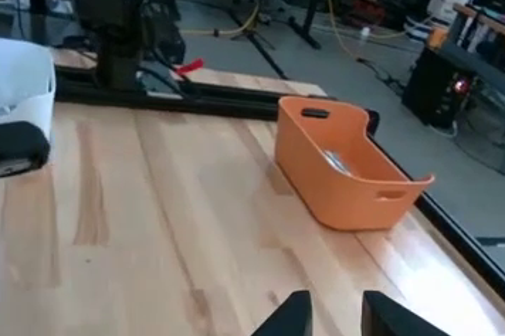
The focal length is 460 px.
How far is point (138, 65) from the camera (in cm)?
61.2
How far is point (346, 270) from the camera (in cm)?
48.5
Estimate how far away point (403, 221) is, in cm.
60.3
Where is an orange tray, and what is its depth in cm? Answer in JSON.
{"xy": [359, 194], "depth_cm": 50.0}
